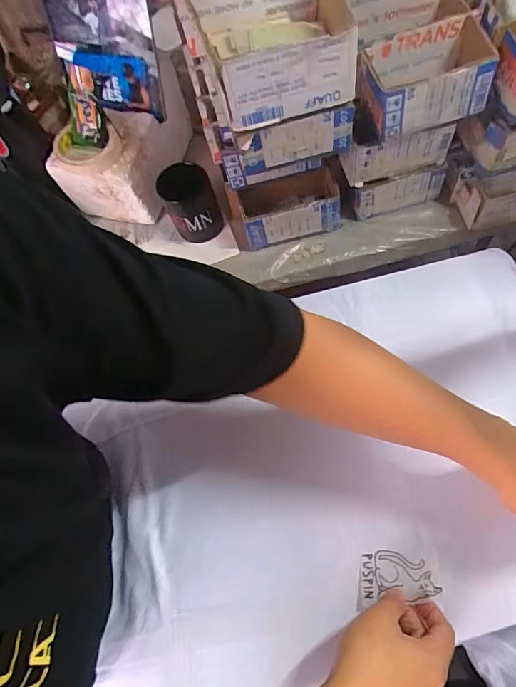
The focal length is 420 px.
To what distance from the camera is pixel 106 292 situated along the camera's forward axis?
258mm

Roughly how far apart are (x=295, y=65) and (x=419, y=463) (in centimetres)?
44.3

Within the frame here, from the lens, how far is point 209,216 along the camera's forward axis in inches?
28.06

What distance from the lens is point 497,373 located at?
0.44m

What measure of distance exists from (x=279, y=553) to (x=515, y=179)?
690 mm

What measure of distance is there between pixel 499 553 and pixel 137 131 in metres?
0.79

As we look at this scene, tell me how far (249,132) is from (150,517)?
450mm

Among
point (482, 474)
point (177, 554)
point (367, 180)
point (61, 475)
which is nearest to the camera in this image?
point (61, 475)

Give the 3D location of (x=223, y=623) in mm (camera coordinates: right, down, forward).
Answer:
(-30, 275, 401)

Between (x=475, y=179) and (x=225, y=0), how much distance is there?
42.7 cm

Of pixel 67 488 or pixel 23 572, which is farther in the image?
pixel 67 488

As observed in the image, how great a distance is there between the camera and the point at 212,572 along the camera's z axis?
1.389 ft

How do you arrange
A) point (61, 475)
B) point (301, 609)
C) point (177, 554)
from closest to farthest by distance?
point (61, 475), point (301, 609), point (177, 554)

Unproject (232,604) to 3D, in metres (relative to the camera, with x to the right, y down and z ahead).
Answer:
(-0.021, 0.260, 0.407)

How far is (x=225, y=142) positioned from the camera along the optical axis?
0.62m

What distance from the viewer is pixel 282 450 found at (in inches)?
18.06

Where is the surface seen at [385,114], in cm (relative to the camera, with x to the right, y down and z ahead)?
(17.1, -29.4, 54.5)

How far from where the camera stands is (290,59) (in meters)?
0.46

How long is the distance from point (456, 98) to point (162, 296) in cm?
50.5

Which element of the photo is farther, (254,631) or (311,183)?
(311,183)

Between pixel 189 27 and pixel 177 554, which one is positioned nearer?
pixel 177 554

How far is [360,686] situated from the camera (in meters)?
0.28

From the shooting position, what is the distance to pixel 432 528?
1.298 feet
